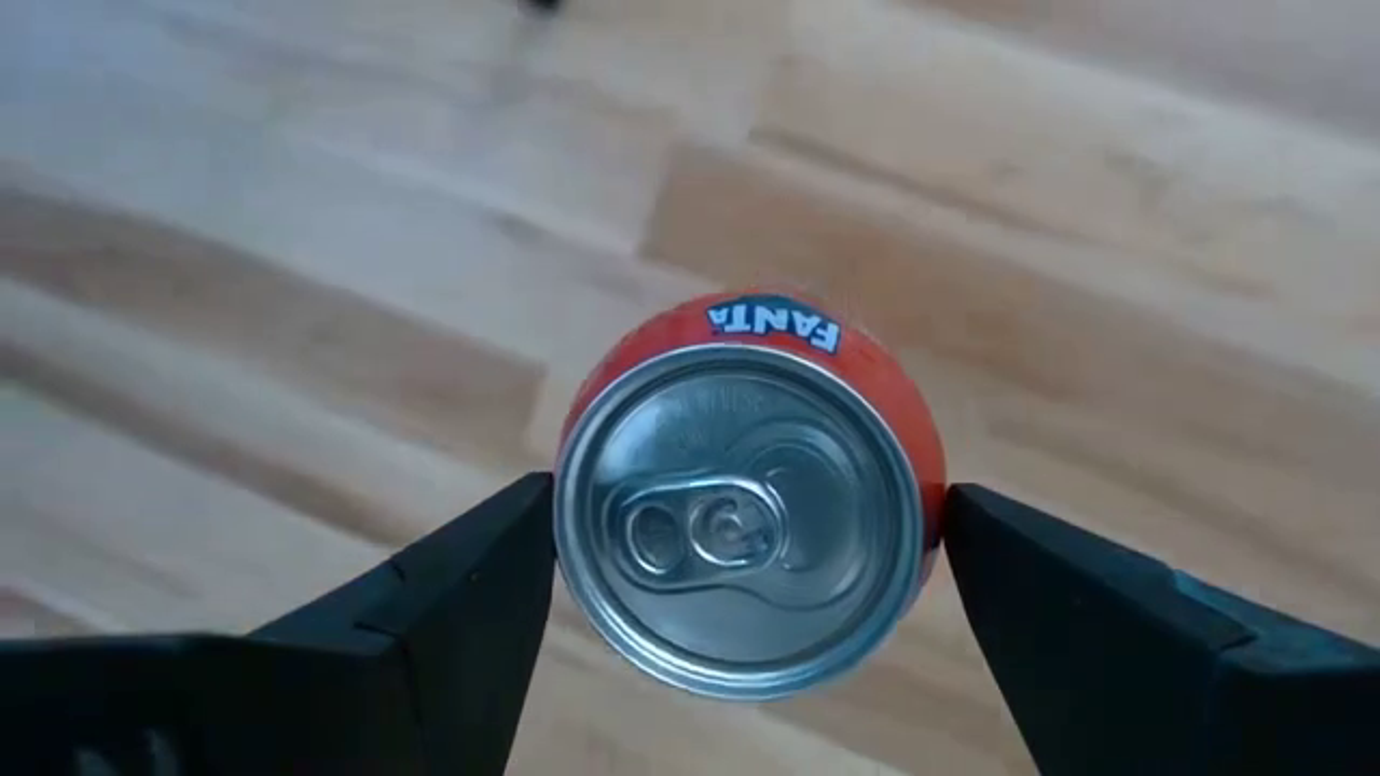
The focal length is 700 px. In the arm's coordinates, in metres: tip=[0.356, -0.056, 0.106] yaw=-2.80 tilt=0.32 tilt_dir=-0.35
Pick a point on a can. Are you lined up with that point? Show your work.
Can: at (749, 466)
Where the gripper would land: (768, 507)
Error right in the picture ≈ -0.001 m
Error up in the picture ≈ 0.008 m
Picture right, in the arm's axes = (cos(yaw), sin(yaw)) = (cos(-2.80), sin(-2.80)) = (-0.942, -0.335)
Picture up, in the arm's axes = (-sin(yaw), cos(yaw)) = (0.335, -0.942)
Move = error right × picture right + error up × picture up = -0.001 × (-0.942, -0.335) + 0.008 × (0.335, -0.942) = (0.004, -0.007) m
Target = tip + move = (0.356, -0.056) + (0.004, -0.007) = (0.360, -0.063) m
Distance to move = √(0.004² + (-0.007)²) = 0.008 m
Lined up (within 0.02 m)? 0.008 < 0.02, so yes
